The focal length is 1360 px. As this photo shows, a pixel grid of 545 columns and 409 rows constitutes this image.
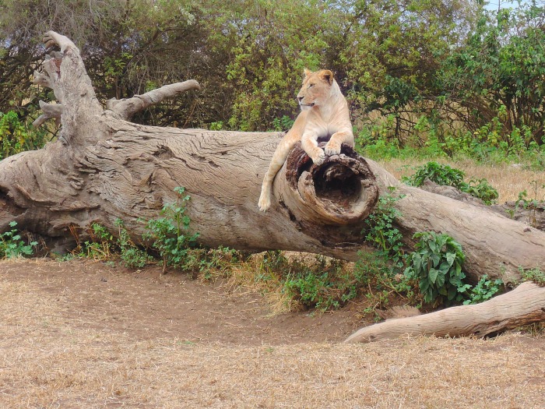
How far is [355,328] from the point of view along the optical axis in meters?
12.3

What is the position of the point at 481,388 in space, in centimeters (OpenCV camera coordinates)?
(130, 114, 843)

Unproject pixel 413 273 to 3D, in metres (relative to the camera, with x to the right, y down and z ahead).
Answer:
(1.29, 0.63, 12.38)

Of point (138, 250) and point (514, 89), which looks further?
point (514, 89)

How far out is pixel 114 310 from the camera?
532 inches

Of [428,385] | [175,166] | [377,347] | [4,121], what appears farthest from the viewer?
[4,121]

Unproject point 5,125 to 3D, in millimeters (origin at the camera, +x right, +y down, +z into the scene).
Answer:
(-4716, -1387, 23984)

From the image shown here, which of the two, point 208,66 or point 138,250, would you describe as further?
point 208,66

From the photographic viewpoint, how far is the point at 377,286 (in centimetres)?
1308

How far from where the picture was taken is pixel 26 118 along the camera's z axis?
1070 inches

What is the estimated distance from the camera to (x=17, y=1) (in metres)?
24.4

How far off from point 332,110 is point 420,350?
3.91 meters

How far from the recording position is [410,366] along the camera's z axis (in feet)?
30.1

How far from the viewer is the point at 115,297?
14.3 metres

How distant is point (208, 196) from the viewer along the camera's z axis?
15211mm

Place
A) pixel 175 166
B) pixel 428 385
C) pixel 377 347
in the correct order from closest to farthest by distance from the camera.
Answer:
pixel 428 385
pixel 377 347
pixel 175 166

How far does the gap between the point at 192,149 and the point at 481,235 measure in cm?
456

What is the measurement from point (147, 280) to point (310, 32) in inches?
432

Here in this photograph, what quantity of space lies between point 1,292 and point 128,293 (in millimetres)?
1418

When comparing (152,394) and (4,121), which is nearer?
(152,394)

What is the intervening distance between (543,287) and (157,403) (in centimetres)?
360

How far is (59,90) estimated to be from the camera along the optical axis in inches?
711

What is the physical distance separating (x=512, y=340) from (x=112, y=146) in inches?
316
